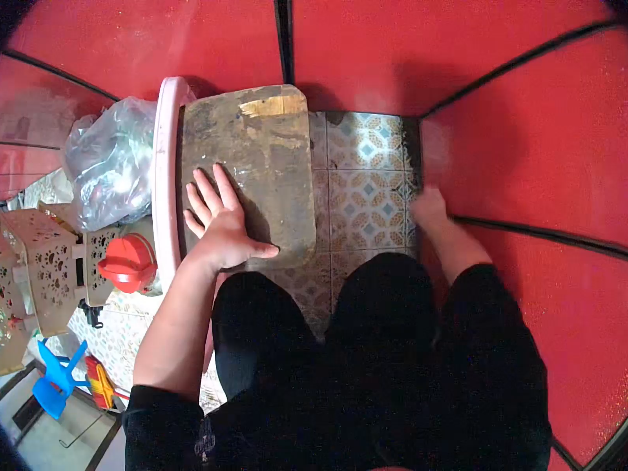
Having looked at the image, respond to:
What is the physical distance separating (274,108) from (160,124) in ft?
0.60

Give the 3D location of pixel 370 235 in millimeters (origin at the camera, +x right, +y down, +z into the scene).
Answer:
(179, 0, 747)

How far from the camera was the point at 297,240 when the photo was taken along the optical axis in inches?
13.98

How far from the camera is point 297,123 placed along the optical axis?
0.33 meters

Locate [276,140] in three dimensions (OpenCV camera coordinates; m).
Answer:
(-0.055, -0.140, 0.334)

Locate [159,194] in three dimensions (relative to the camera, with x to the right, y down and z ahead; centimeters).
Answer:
(-23.2, -6.2, 30.4)

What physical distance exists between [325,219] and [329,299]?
257mm

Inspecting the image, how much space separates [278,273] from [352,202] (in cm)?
32.4

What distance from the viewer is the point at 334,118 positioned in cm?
68.3

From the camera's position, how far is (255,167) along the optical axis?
13.42 inches

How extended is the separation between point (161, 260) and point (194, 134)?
0.20 meters

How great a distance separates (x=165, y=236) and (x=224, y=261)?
123mm

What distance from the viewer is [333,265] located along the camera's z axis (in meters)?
0.75

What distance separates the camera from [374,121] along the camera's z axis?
2.263ft

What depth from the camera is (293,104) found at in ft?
1.07

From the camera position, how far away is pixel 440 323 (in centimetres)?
56.4

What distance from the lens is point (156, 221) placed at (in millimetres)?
308

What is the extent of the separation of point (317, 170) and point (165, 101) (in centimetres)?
49.3
